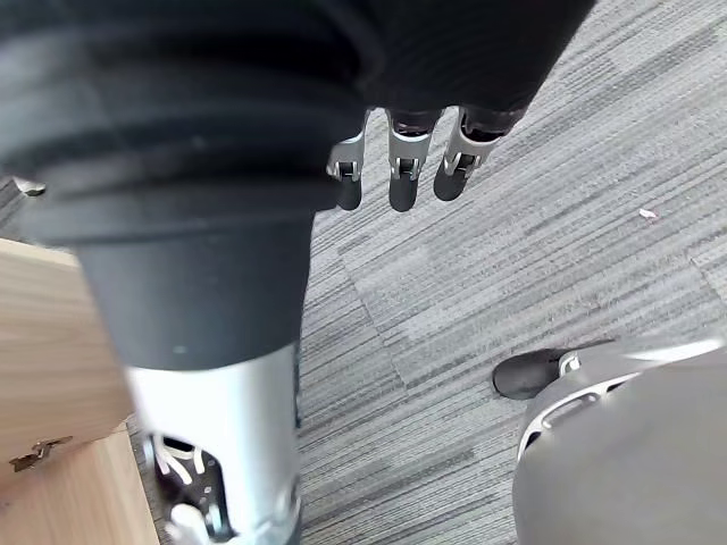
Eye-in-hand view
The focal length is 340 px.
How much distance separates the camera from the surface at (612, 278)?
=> 52.7 cm
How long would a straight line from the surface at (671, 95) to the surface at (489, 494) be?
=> 69.7 cm
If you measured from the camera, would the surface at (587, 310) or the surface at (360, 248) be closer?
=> The surface at (587, 310)
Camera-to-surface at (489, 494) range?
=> 53.4 cm
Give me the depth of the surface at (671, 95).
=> 53.2 cm
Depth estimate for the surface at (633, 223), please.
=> 52.8 cm
